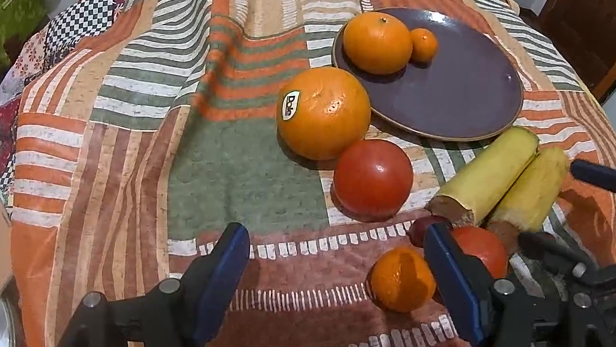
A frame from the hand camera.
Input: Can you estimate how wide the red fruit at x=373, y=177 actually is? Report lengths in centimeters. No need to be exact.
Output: 5 centimeters
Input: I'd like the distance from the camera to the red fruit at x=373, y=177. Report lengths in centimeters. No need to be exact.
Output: 17 centimeters
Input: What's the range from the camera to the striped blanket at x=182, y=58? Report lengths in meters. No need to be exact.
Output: 0.26 meters
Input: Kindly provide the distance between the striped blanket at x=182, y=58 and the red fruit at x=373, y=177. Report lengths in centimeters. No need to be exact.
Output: 23 centimeters
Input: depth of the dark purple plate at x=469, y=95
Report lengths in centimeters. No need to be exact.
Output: 26 centimeters
